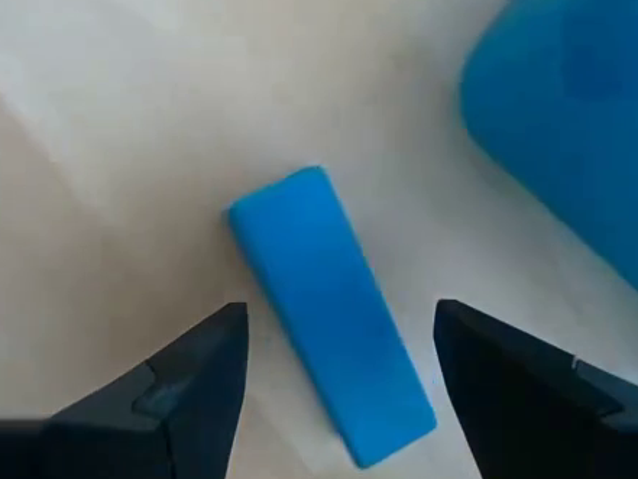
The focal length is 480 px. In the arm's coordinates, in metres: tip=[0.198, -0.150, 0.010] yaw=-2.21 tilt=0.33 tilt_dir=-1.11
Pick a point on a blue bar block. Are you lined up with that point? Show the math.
Blue bar block: at (330, 337)
Where the gripper would land: (326, 320)
Gap right in the image: about 0.002 m
Gap up in the image: about -0.004 m
Image right, in the arm's axes = (cos(yaw), sin(yaw)) = (cos(-2.21), sin(-2.21)) = (-0.597, -0.803)
Image up, in the arm's axes = (-sin(yaw), cos(yaw)) = (0.803, -0.597)
Move = gap right * image right + gap up * image up = 0.002 * (-0.597, -0.803) + (-0.004) * (0.803, -0.597) = (-0.004, 0.001) m
Goal = tip + move = (0.198, -0.150) + (-0.004, 0.001) = (0.194, -0.149) m
Distance to move = sqrt((-0.004)^2 + 0.001^2) = 0.004 m
Lined up (within 0.02 m)? 0.004 < 0.02, so yes
